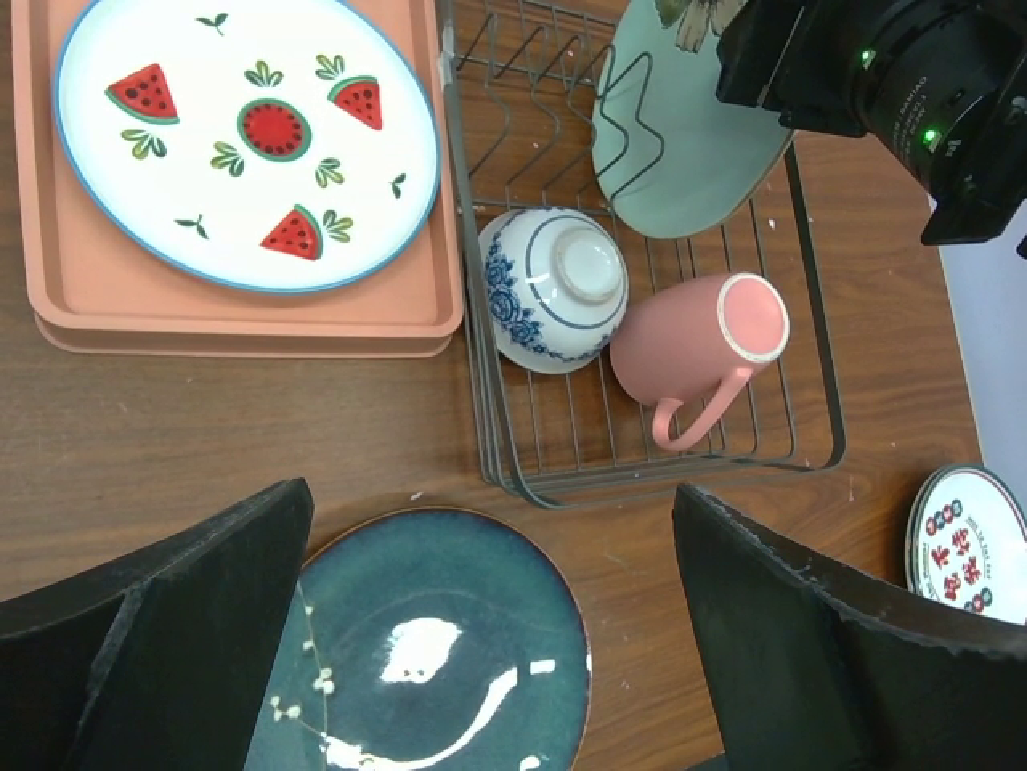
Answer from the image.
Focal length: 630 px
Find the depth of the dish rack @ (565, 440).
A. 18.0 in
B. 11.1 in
A.

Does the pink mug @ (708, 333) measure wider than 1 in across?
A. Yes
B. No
A.

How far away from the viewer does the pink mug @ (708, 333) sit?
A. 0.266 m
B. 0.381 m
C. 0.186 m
B.

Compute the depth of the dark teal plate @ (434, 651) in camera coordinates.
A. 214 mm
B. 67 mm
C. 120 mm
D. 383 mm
D.

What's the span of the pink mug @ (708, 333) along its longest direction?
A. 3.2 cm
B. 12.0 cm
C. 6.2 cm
B.

